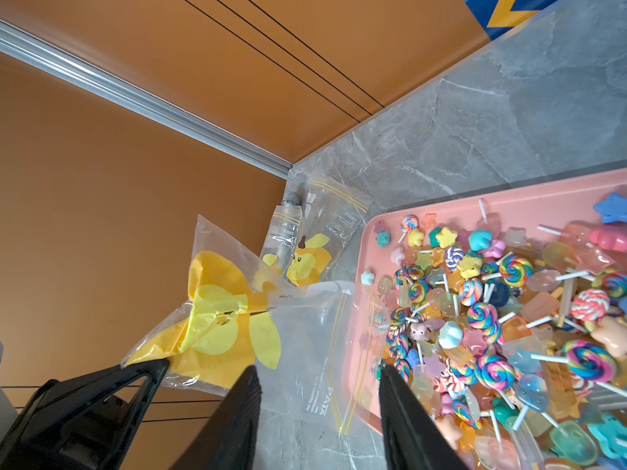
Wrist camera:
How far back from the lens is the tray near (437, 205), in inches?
approx. 13.2 inches

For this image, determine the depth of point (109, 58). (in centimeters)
approx. 55.8 centimeters

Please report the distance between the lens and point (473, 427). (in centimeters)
approx. 24.2 centimeters

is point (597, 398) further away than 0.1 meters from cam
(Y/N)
Y

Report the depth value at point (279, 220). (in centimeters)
approx. 55.7 centimeters

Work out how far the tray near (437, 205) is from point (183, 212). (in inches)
approx. 24.1 inches

